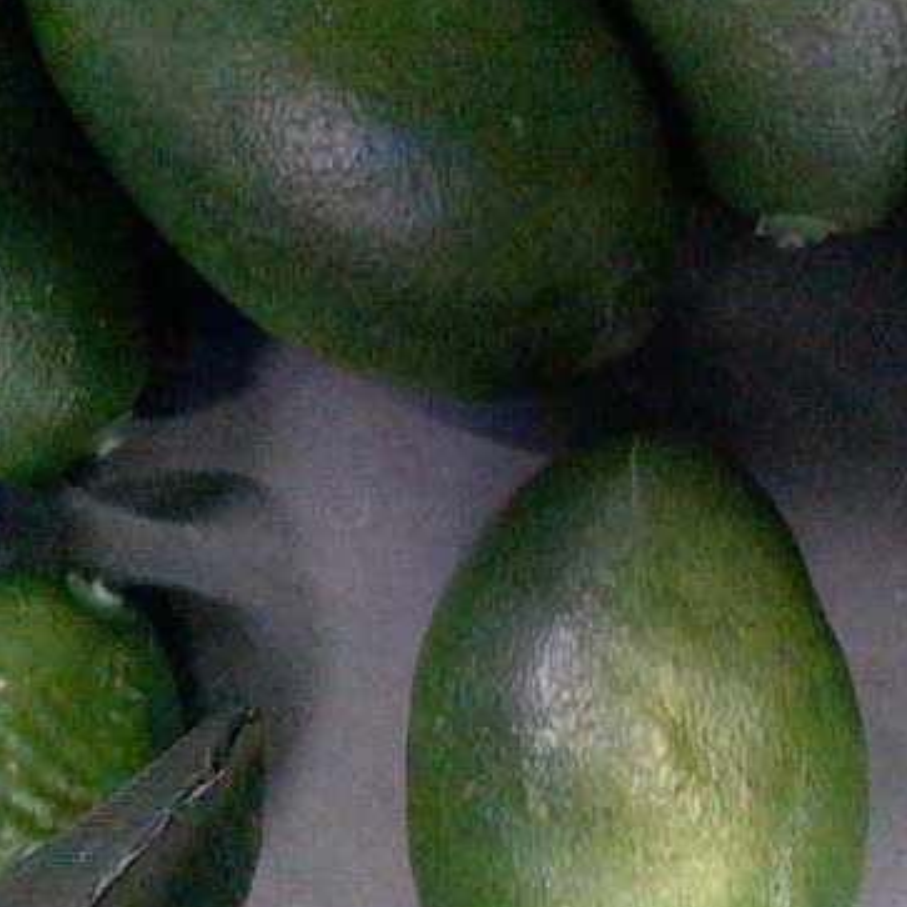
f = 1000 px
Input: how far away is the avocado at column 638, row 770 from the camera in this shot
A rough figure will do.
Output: 0.10m
